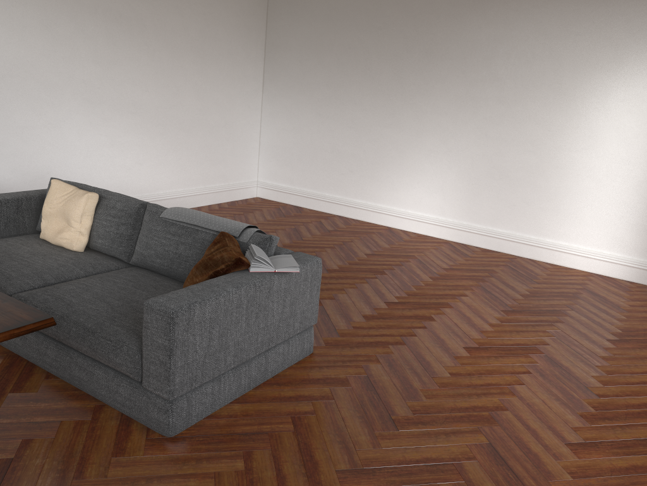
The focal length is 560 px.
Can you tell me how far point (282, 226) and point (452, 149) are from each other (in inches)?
88.0

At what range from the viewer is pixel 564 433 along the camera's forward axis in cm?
300

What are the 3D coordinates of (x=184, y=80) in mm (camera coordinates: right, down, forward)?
(-1685, -2115, 6773)

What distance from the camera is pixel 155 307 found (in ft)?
8.26

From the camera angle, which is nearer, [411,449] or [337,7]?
[411,449]

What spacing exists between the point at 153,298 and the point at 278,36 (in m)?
6.06

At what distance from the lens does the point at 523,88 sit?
20.1ft

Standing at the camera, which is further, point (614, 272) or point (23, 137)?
point (614, 272)

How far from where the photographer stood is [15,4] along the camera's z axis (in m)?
4.97

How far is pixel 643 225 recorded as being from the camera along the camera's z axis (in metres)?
5.77

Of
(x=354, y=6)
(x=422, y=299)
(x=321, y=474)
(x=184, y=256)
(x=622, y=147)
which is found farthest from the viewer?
(x=354, y=6)

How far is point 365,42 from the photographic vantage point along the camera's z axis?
7037mm

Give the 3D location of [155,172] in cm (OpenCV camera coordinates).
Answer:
(-202, -99, 672)

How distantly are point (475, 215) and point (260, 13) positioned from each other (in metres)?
3.99

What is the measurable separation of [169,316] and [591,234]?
5079 mm

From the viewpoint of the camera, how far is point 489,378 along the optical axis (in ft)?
11.6

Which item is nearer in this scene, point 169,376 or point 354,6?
point 169,376

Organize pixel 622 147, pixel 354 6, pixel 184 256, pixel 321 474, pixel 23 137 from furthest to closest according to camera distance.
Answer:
pixel 354 6 → pixel 622 147 → pixel 23 137 → pixel 184 256 → pixel 321 474

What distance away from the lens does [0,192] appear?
5230 mm

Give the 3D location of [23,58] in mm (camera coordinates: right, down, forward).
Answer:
(-2750, -1798, 5128)

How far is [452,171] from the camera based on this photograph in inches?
266

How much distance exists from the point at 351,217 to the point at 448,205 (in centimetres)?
137

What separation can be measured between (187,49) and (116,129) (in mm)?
1393
